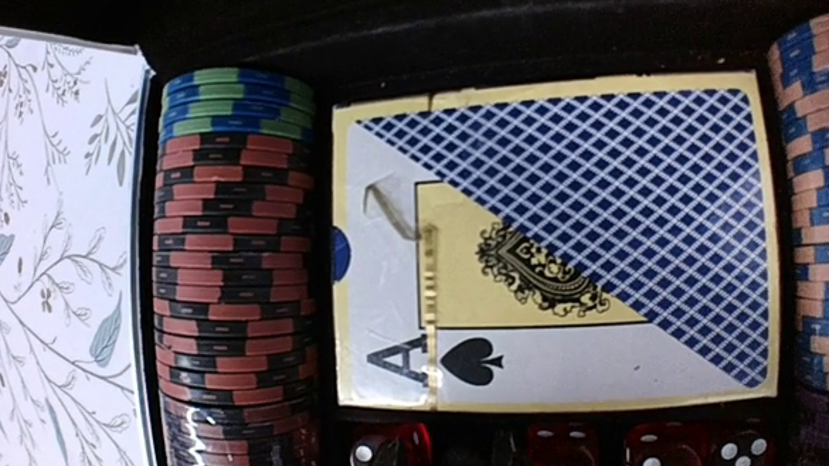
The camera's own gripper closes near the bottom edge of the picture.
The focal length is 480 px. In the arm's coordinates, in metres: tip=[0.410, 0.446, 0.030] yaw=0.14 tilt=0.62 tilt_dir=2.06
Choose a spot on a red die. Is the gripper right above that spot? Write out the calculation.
Red die: pixel (665, 453)
Where the gripper would land: (450, 456)
Gap right in the picture ≈ 0.046 m
Gap up in the picture ≈ 0.001 m
Picture right, in the arm's axes = (cos(yaw), sin(yaw)) = (cos(0.14), sin(0.14)) = (0.990, 0.140)
Picture up, in the arm's axes = (-sin(yaw), cos(yaw)) = (-0.140, 0.990)
Move = gap right · picture right + gap up · picture up = 0.046 · (0.990, 0.140) + 0.001 · (-0.140, 0.990) = (0.045, 0.007) m
Goal = tip + move = (0.410, 0.446) + (0.045, 0.007) = (0.455, 0.453) m
Distance to move = √(0.045² + 0.007²) = 0.046 m
Lined up (within 0.02 m)? 0.046 ≥ 0.02, so no
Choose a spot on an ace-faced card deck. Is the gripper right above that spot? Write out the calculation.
Ace-faced card deck: pixel (556, 248)
Where the gripper would land: (450, 456)
Gap right in the picture ≈ 0.023 m
Gap up in the picture ≈ 0.044 m
Picture right, in the arm's axes = (cos(yaw), sin(yaw)) = (cos(0.14), sin(0.14)) = (0.990, 0.140)
Picture up, in the arm's axes = (-sin(yaw), cos(yaw)) = (-0.140, 0.990)
Move = gap right · picture right + gap up · picture up = 0.023 · (0.990, 0.140) + 0.044 · (-0.140, 0.990) = (0.017, 0.047) m
Goal = tip + move = (0.410, 0.446) + (0.017, 0.047) = (0.427, 0.493) m
Distance to move = √(0.017² + 0.047²) = 0.050 m
Lined up (within 0.02 m)? 0.050 ≥ 0.02, so no
